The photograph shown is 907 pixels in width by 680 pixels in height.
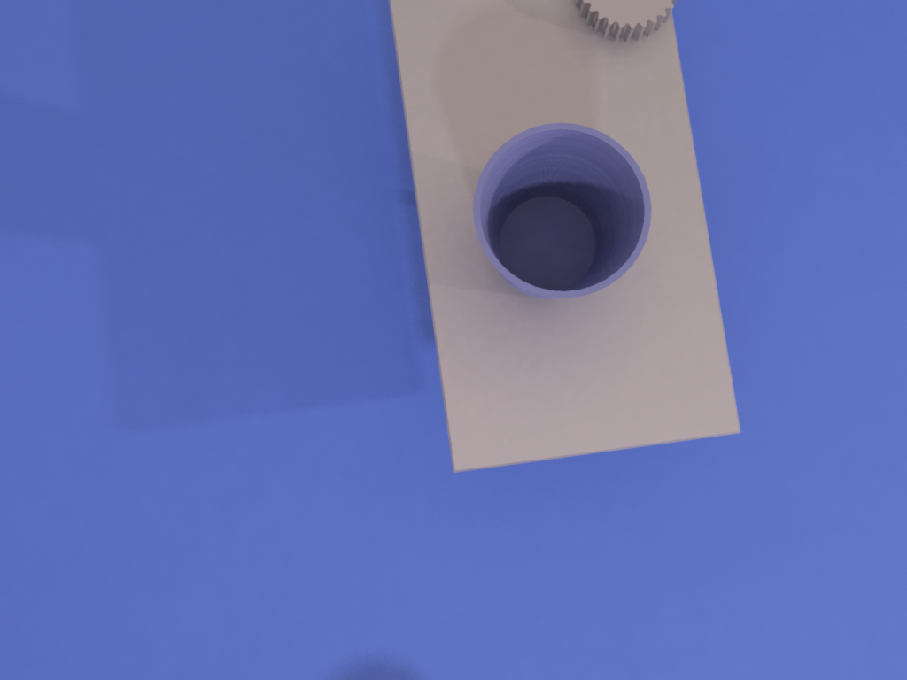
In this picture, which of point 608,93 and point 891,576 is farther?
point 891,576

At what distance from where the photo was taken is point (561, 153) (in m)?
0.54

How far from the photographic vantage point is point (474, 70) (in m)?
0.60

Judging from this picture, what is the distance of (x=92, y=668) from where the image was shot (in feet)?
2.15

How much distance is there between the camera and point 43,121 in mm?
688

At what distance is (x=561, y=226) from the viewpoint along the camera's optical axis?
0.59m

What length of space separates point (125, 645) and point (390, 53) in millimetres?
373

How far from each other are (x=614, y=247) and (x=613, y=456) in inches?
6.38

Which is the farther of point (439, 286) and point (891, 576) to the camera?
point (891, 576)

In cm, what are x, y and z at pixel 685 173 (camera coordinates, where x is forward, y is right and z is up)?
(59.6, 11.8, 8.5)

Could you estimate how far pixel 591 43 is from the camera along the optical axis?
603 millimetres

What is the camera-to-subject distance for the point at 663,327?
0.59m

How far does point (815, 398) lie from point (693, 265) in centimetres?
13.9

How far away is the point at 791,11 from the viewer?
697 mm

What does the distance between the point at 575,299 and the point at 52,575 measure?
333mm

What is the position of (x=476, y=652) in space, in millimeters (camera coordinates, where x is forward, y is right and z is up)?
(656, 13, -175)

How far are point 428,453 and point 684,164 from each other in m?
0.21

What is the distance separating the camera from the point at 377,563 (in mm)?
661

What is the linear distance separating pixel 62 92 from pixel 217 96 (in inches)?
3.60

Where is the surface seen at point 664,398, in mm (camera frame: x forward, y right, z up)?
(583, 105, -29)
